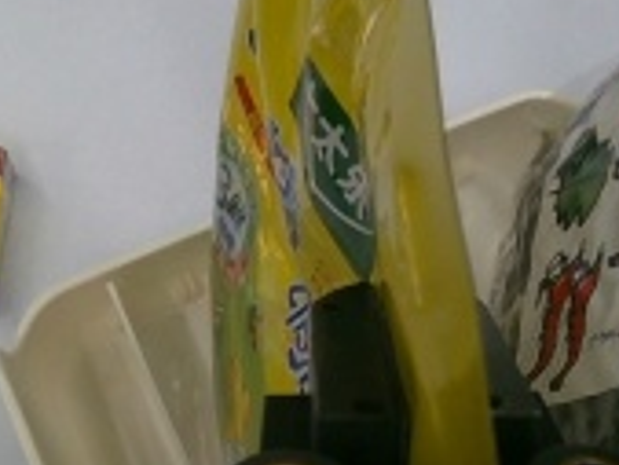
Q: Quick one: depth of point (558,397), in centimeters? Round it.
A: About 20 cm.
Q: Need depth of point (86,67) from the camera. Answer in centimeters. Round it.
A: About 33 cm.
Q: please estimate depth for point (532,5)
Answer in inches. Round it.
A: About 15 in.
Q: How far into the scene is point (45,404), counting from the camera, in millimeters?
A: About 260 mm.
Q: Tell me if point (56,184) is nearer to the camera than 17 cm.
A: No.
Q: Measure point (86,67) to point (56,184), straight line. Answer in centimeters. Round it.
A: About 5 cm.
